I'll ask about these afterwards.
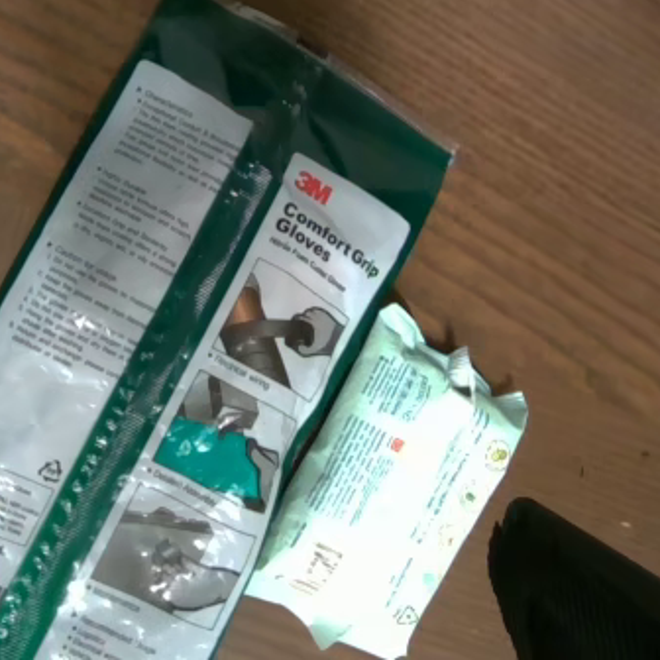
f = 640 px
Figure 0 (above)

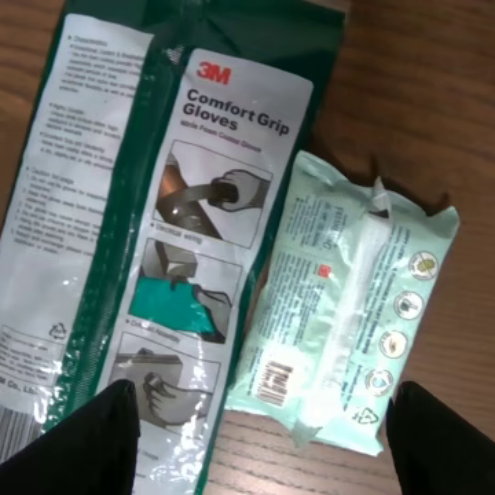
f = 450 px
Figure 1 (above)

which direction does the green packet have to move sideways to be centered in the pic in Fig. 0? Right
